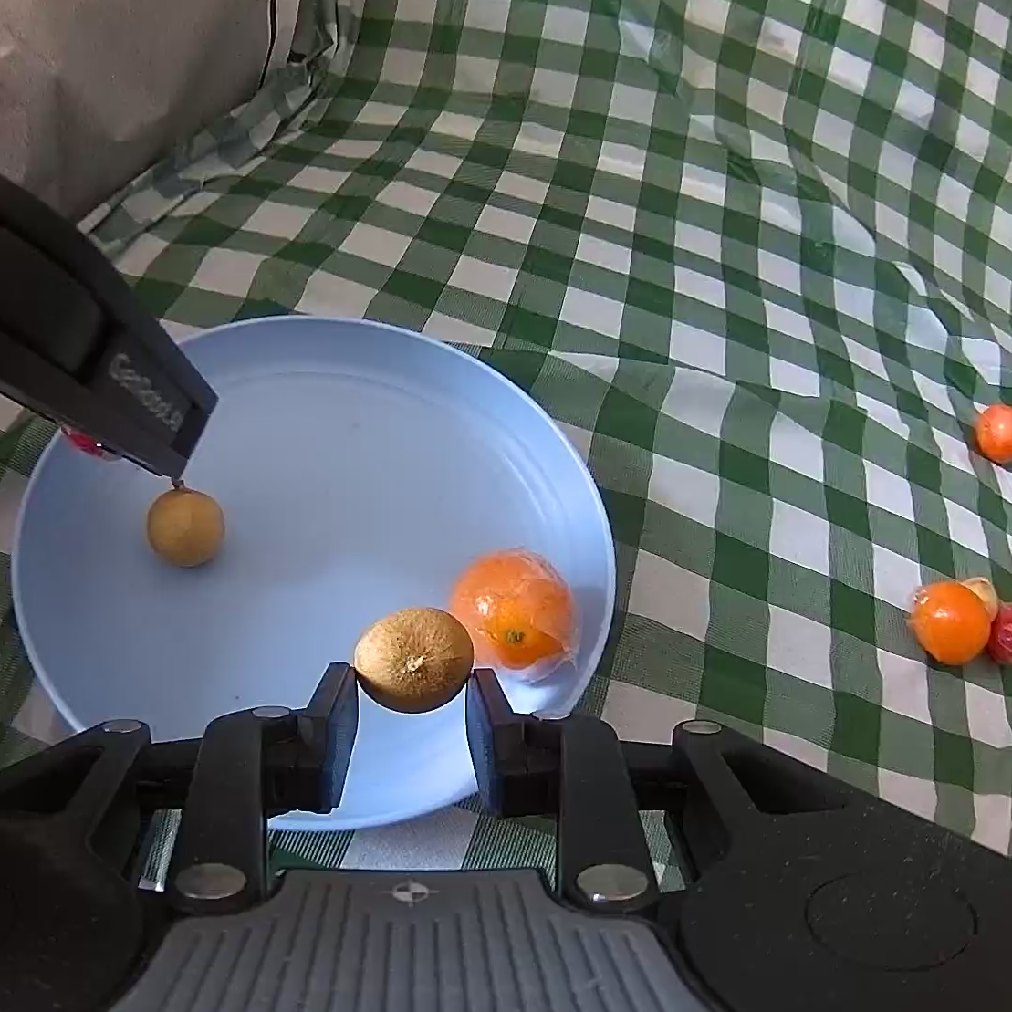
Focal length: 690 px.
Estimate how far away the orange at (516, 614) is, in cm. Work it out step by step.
True size ≈ 3.9 cm
Endpoints: (485, 554), (545, 668)
Size in pixels = √((545 - 485)² + (668 - 554)²) = 129 px
Depth = focal length × true size / size in pixels = 690 × 3.9 / 129 = 20.9 cm
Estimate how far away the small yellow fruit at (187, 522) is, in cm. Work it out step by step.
True size ≈ 2.6 cm
Endpoints: (167, 563), (202, 493)
Size in pixels = √((202 - 167)² + (563 - 493)²) = 78 px
Depth = focal length × true size / size in pixels = 690 × 2.6 / 78 = 23.0 cm
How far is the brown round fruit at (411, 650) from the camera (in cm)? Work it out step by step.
True size ≈ 2.2 cm
Endpoints: (398, 612), (431, 710)
Size in pixels = √((431 - 398)² + (710 - 612)²) = 103 px
Depth = focal length × true size / size in pixels = 690 × 2.2 / 103 = 14.7 cm
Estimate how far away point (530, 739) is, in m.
0.10
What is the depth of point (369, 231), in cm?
36.1
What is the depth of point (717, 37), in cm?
38.7
